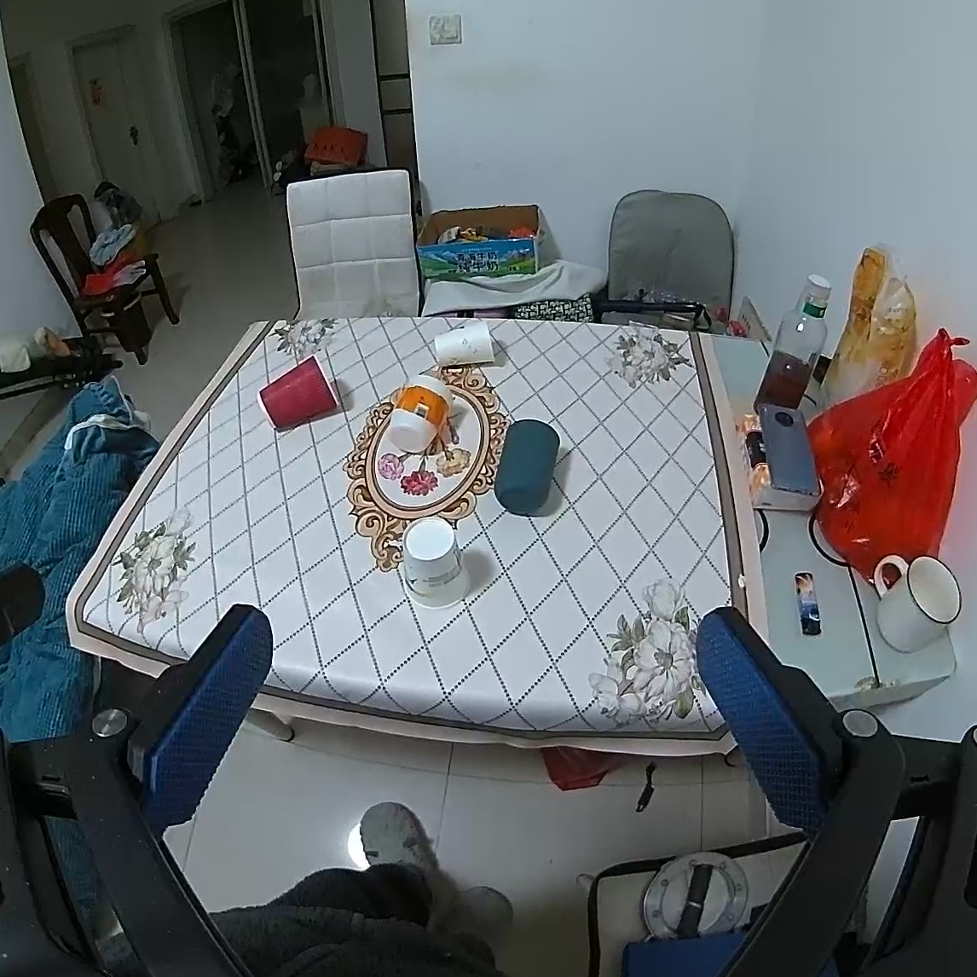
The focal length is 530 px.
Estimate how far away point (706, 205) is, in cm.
136.5
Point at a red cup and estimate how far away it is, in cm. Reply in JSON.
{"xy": [294, 399], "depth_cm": 74.4}
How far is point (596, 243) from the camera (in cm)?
156.1
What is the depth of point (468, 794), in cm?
101.0
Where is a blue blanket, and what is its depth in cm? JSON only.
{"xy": [48, 522], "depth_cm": 92.7}
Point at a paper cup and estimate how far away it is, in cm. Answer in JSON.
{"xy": [469, 344], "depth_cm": 82.1}
